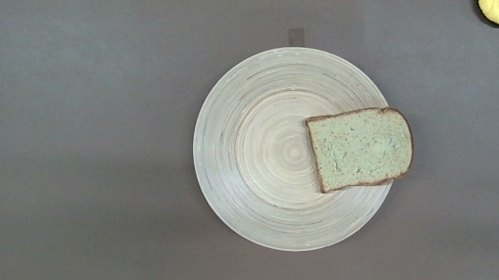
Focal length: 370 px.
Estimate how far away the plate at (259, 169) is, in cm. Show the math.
Real span ≈ 30.5 cm
Opposite edges: (287, 47), (294, 251)
Span in pixels = √((294 - 287)² + (251 - 47)²) = 204 px
Depth = focal length · real span / span in pixels = 370 · 30.5 / 204 = 55.3 cm
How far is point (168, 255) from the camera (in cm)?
60.2
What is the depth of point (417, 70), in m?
0.546
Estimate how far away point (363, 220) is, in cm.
55.2
